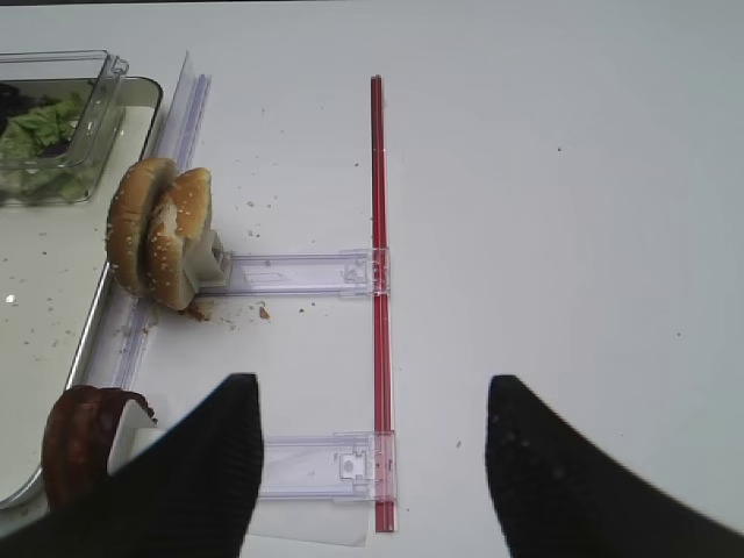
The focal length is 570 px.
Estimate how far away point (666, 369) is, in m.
0.361
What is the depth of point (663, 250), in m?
0.416
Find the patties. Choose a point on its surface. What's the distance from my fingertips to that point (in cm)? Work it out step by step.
Where the fingertips would meet: at (374, 418), depth ~ 11.9 cm
Patties: at (81, 436), depth ~ 27.6 cm
Forward = object depth - fingertip depth = 27.6 - 11.9 = 15.7 cm
Right of the fingertips ~ -14.1 cm
Down from the fingertips ~ 5.1 cm
Straight-line distance = sqrt(forward**2 + right**2 + down**2) = sqrt(15.7**2 + (-14.1)**2 + 5.1**2) = 21.7 cm
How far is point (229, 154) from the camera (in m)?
0.480
